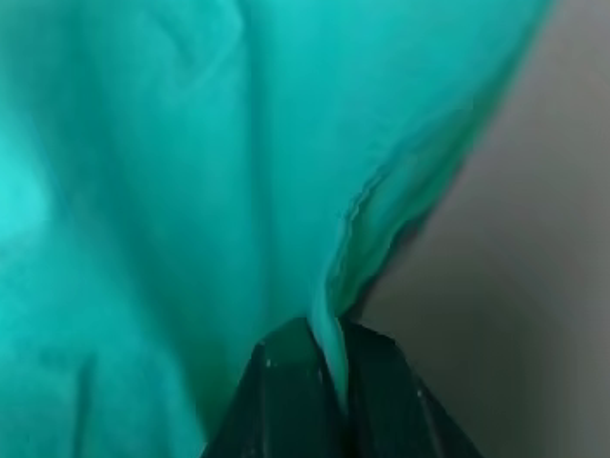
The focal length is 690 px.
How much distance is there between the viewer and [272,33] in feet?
0.339

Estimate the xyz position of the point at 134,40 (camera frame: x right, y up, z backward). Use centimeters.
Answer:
(-2.6, 2.8, -10.4)

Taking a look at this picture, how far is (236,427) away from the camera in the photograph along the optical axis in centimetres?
6.9

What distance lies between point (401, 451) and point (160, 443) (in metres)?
0.034

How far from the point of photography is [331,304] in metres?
0.083

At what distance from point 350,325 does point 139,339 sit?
28 mm

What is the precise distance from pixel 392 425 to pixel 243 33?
6.2cm

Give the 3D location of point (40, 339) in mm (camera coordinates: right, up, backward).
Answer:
(-35, -15, -86)

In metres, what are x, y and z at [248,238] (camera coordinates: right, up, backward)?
(-0.008, -0.002, -0.096)

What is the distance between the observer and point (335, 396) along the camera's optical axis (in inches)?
2.89

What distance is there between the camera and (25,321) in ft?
0.285

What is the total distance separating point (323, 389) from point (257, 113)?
0.150 feet

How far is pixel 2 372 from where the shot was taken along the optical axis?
0.086 metres

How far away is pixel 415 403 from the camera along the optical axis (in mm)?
71

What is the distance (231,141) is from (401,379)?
0.045 metres

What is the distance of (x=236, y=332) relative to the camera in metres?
0.092

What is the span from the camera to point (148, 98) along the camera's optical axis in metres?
0.102
